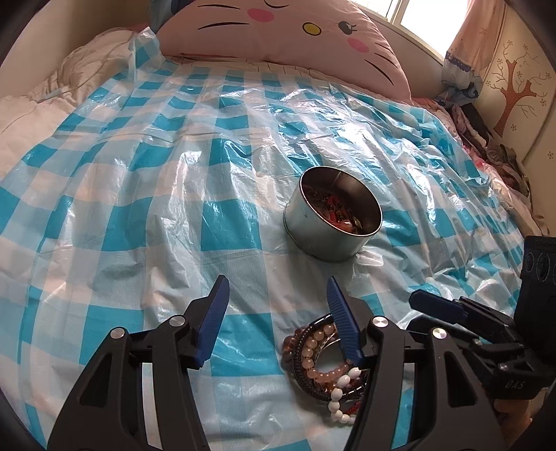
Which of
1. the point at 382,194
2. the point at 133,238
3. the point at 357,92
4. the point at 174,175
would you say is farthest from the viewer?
the point at 357,92

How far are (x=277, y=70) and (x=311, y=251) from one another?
71.5 cm

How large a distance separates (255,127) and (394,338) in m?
0.340

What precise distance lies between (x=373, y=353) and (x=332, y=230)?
0.130m

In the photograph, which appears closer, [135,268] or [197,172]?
[135,268]

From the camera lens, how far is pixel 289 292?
0.179 meters

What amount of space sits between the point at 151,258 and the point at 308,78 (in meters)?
0.744

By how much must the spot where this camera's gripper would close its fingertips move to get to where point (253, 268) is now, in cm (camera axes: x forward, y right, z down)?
(5.1, -2.0, 0.1)

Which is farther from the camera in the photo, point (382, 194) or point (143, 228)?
point (382, 194)

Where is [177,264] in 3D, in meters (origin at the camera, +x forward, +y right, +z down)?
(0.160, -0.081, 0.030)

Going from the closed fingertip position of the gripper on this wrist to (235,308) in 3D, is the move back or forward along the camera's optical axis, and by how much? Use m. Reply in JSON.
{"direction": "forward", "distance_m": 0.029}

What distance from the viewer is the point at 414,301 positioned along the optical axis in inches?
5.80

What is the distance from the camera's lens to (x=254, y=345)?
0.144 m

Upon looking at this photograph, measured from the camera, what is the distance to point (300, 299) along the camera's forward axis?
0.178 m

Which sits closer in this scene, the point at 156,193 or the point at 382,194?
the point at 156,193

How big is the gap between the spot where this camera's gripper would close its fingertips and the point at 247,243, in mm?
72

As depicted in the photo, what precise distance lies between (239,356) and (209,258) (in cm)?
8.6

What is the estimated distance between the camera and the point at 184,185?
21.0 centimetres

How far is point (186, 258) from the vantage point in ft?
0.550

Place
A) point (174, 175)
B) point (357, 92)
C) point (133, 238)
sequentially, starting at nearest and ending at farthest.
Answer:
point (133, 238)
point (174, 175)
point (357, 92)

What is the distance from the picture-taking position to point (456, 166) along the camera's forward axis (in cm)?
46.8

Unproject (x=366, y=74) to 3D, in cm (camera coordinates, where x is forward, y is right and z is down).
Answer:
(64.5, 36.4, -62.1)

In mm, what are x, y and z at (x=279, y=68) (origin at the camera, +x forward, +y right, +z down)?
(625, 11, -580)

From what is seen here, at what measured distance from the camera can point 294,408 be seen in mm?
105

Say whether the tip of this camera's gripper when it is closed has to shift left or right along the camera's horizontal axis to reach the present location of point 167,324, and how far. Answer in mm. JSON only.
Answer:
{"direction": "left", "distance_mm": 44}

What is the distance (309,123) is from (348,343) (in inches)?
16.12

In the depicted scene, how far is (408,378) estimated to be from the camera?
0.433ft
